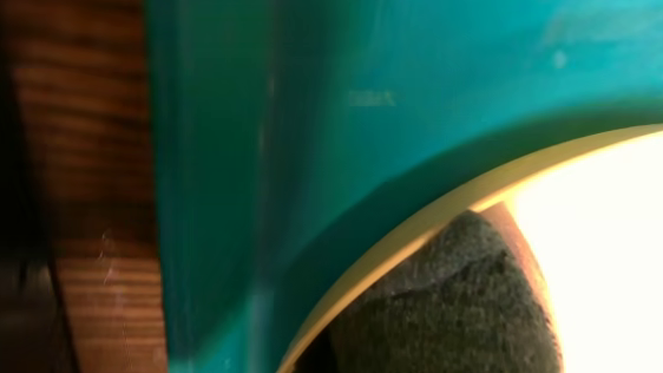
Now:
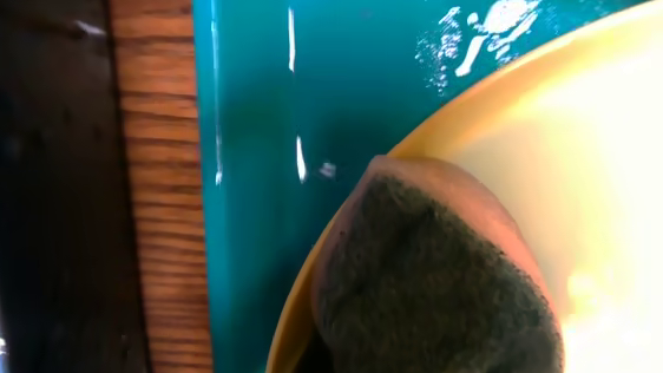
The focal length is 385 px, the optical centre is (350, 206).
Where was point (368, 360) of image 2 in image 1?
on the gripper
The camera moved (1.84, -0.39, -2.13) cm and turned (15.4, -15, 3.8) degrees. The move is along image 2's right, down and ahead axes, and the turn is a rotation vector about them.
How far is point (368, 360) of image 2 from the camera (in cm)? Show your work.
Same point in image 1: it moves with the camera, so can't triangulate
Depth ≈ 7.0 cm
